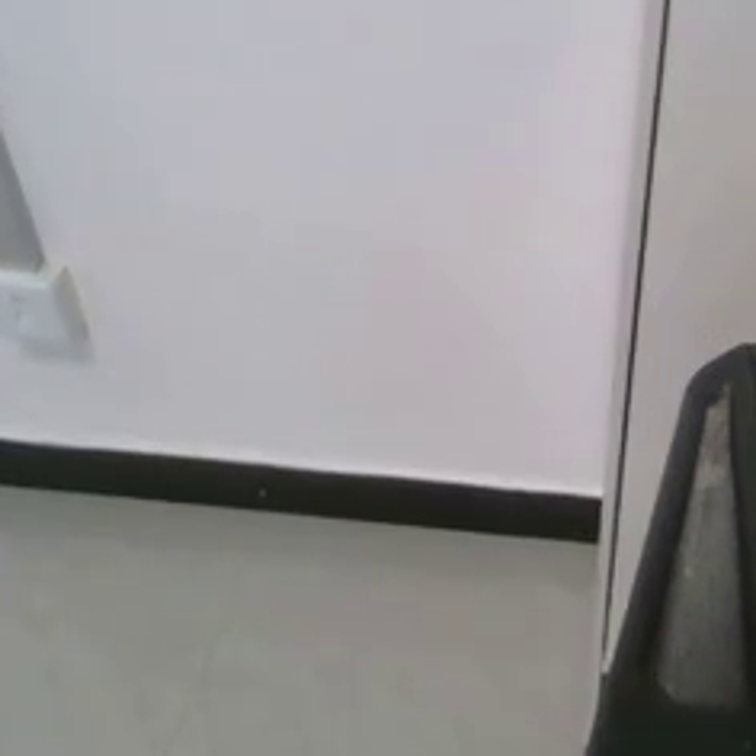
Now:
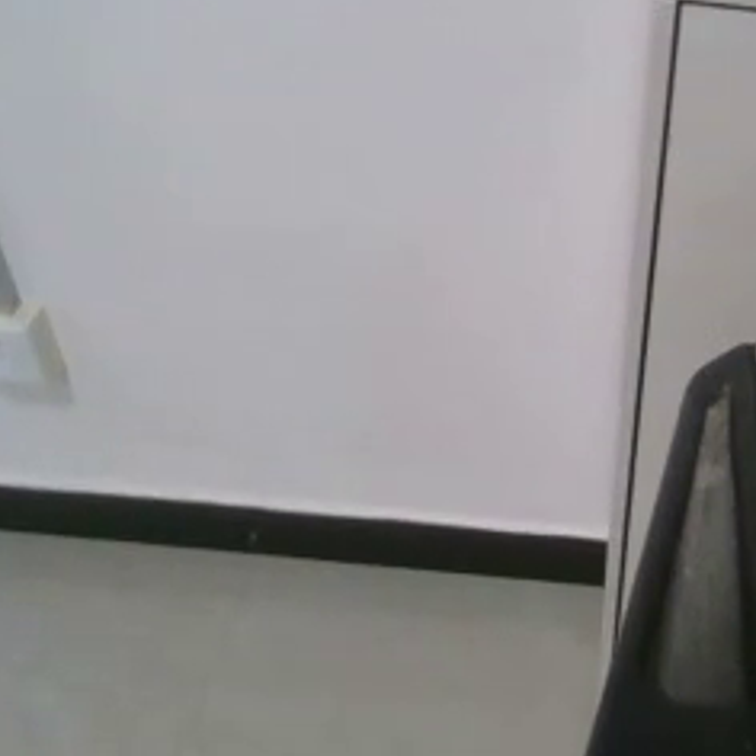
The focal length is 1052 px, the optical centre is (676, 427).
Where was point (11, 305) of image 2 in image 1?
[36, 264]
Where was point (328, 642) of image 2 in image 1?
[336, 592]
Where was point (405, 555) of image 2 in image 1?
[409, 512]
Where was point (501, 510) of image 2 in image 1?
[501, 468]
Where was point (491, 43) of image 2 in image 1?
[497, 11]
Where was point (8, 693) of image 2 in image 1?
[29, 638]
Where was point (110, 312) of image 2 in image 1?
[131, 271]
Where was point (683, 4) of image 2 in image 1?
out of view
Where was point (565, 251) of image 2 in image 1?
[565, 212]
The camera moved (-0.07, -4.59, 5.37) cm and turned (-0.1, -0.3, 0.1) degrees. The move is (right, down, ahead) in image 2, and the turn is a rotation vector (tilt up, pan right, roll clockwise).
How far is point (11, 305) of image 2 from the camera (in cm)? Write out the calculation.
In image 1: (36, 264)
Lens distortion: small
With the camera's turn undone = (36, 264) rotated by (0.1, 0.3, -0.1) degrees = (43, 264)
Parallax in y = 264 − 305 = -41 px
Pixels from centre = 264 − 427 = -163 px
Depth = (focal length × move down − pixels from centre × move ahead) / parallax = (1052 × (-4.59) − (-163) × 5.37) / (-41) = (-4828.68 − (-875.31)) / (-41) = -3953.37 / (-41) = 96.4 cm
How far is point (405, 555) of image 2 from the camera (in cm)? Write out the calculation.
In image 1: (409, 512)
Lens distortion: small
With the camera's turn undone = (409, 512) rotated by (0.1, 0.3, -0.1) degrees = (415, 511)
Parallax in y = 511 − 555 = -44 px
Pixels from centre = 511 − 427 = 84 px
Depth = (focal length × move down − pixels from centre × move ahead) / parallax = (1052 × (-4.59) − 84 × 5.37) / (-44) = (-4828.68 − 451.08) / (-44) = -5279.76 / (-44) = 120.0 cm
